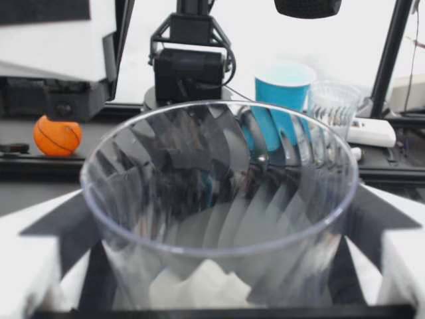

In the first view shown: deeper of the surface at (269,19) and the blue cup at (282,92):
the surface at (269,19)
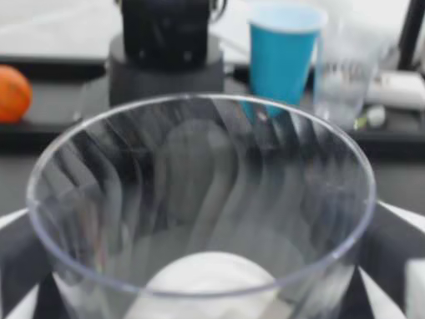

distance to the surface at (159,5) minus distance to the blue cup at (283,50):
-101 mm
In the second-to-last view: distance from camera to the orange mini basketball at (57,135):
573 mm
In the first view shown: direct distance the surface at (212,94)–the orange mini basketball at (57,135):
218 mm
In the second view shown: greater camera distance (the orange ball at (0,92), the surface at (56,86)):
the surface at (56,86)
